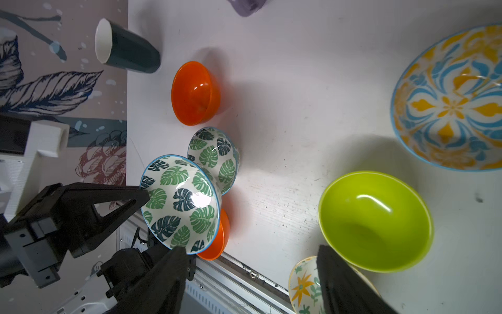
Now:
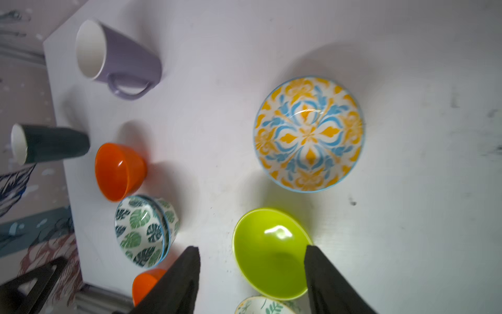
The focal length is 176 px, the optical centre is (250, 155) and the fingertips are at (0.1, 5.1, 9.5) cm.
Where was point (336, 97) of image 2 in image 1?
out of view
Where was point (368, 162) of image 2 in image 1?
out of view
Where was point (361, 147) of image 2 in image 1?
out of view
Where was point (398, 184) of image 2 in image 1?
out of view
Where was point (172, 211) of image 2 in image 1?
[237, 152]
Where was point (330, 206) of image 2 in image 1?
[445, 194]
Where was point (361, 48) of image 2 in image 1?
out of view
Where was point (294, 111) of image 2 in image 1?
[446, 74]
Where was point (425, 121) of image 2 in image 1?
out of view
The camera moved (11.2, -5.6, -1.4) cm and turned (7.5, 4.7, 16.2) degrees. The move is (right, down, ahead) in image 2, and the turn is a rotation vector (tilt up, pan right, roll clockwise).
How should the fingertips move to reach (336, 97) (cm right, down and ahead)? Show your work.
In image 1: out of view, so can't triangulate
Depth by eye ≈ 20.0 cm
Right of the camera ≈ 9.7 cm
Down from the camera ≈ -6.1 cm
From the fingertips = (right, down, depth) - fingertips = (9.7, -6.1, 20.0) - (0.1, 5.1, 9.5) = (9.6, -11.2, 10.5) cm
Between the fingers? no
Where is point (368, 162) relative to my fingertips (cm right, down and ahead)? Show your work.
In image 1: out of view, so can't triangulate
Depth by eye ≈ 22.1 cm
Right of the camera = (x - centre x) · depth / focal length = (368 - 250) · 22.1 / 176 = 14.8 cm
Down from the camera = (y - centre y) · depth / focal length = (162 - 155) · 22.1 / 176 = 0.9 cm
From the fingertips = (right, down, depth) - fingertips = (14.8, 0.9, 22.1) - (0.1, 5.1, 9.5) = (14.7, -4.2, 12.6) cm
Between the fingers? no
